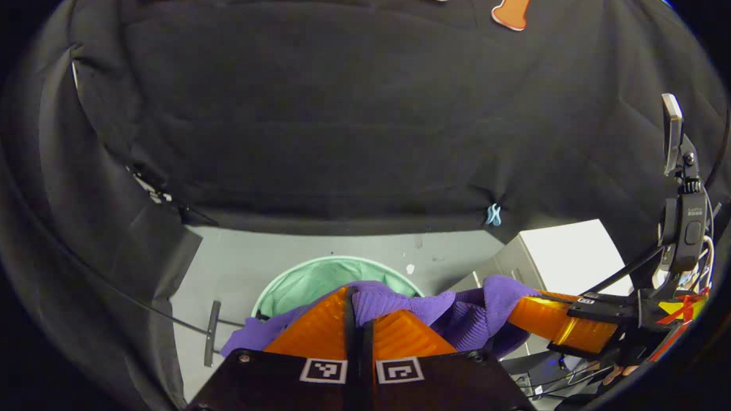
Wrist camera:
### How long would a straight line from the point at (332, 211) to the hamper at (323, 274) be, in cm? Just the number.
44.7

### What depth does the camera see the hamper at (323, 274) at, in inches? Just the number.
22.6

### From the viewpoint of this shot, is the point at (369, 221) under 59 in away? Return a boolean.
true

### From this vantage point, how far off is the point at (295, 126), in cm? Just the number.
64.7

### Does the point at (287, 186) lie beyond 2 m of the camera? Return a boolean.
false

